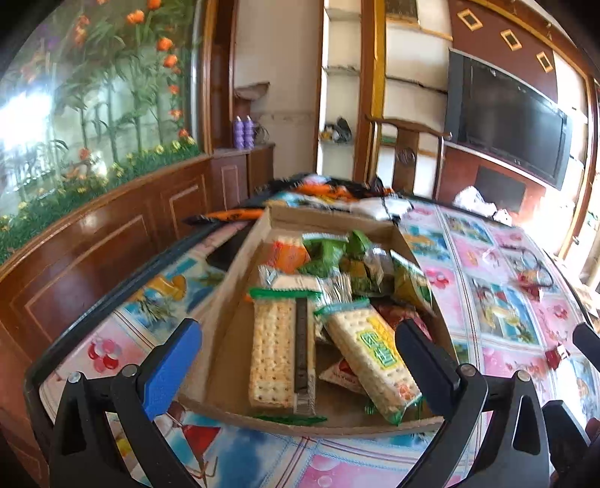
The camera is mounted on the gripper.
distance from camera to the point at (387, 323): 17.4 centimetres.
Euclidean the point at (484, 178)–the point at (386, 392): 182.2 centimetres.
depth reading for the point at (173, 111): 94.5 centimetres.
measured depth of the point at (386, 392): 11.7 centimetres.
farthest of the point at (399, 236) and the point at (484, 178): The point at (484, 178).
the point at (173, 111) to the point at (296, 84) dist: 91.3 centimetres.
